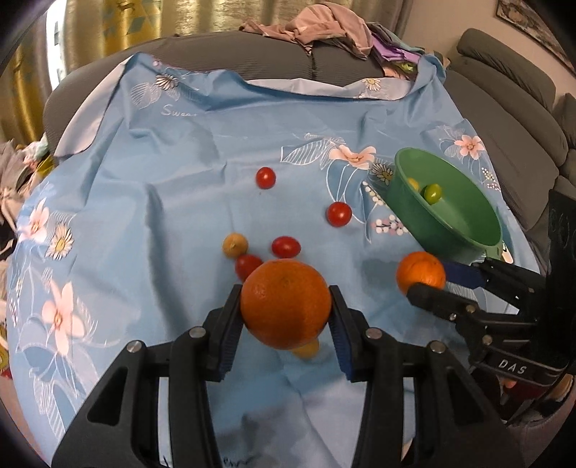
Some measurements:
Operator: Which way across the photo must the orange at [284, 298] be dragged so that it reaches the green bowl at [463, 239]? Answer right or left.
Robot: right
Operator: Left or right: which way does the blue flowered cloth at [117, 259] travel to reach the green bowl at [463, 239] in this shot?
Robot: right
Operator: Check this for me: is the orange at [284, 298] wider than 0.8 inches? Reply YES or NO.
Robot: YES.
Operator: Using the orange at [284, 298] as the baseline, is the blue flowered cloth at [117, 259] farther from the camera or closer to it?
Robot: farther
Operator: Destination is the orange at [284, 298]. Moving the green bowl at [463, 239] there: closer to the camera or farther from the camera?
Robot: closer
